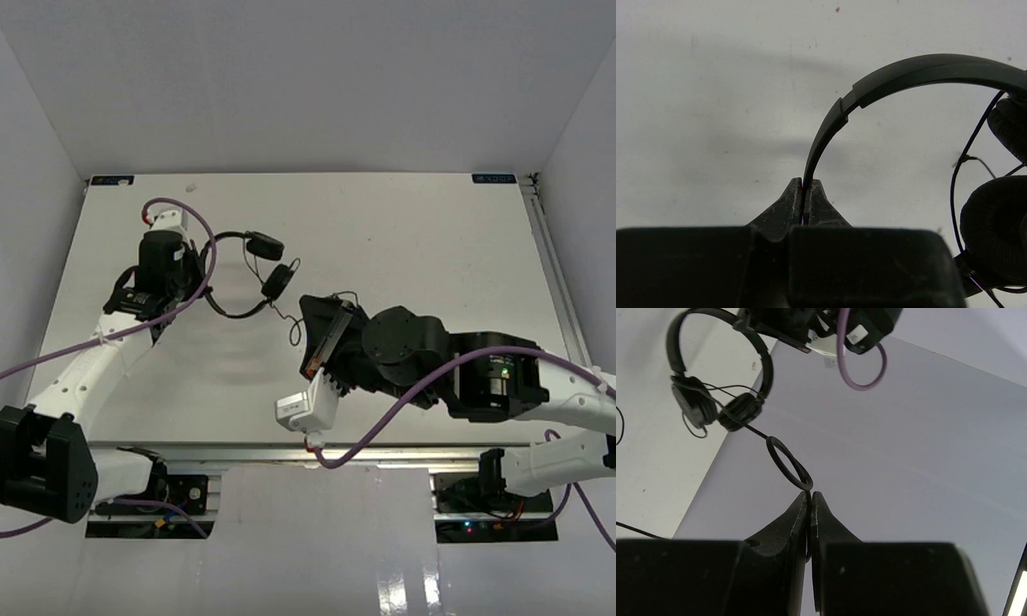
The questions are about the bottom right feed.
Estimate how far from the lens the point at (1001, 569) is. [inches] 28.7in
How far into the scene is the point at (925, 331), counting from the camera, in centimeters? 76.0cm
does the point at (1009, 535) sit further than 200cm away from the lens no
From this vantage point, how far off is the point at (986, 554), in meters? 0.737m
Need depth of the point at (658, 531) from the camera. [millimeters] 685mm
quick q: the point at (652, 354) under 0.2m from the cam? no
